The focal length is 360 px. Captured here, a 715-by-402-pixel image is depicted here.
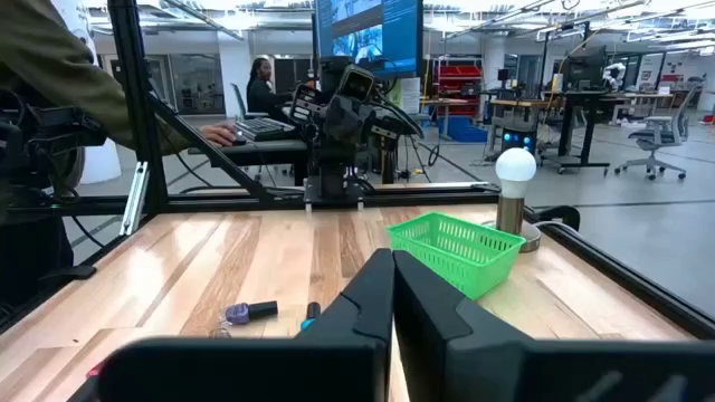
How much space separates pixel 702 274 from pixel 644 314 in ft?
7.905

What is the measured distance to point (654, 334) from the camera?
0.377m

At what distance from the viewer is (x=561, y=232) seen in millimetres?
591

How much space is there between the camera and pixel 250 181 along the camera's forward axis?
0.731 metres

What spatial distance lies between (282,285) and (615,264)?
17.82 inches

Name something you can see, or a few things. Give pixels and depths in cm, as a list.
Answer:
- purple bottle (248, 315): 39.7 cm

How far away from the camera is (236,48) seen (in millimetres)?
4337

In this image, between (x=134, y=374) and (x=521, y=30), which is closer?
(x=134, y=374)

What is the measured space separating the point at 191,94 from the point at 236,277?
4.544m

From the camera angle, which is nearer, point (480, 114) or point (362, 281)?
point (362, 281)

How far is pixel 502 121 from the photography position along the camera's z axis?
4451 mm

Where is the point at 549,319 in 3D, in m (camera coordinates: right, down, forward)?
(0.214, 0.130, 0.399)

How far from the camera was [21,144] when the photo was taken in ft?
2.187

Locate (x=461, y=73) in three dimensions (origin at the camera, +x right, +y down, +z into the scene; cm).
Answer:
(138.6, -170.2, 474.0)

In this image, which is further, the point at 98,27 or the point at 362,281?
the point at 98,27

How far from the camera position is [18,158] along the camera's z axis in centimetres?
66.8

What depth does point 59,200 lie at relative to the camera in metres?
0.732

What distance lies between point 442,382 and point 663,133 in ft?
16.670
